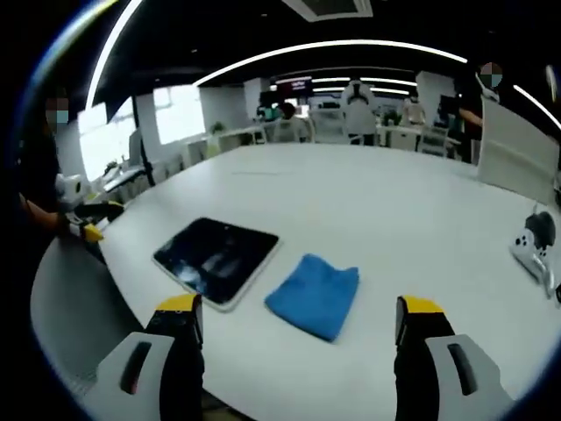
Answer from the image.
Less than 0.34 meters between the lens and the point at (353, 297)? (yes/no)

yes

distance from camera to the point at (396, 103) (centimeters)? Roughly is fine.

462

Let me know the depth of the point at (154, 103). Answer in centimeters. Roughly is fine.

320

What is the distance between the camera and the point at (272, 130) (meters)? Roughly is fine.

2.18

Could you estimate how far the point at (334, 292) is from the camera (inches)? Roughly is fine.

8

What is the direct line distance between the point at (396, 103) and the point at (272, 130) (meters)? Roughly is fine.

5.22

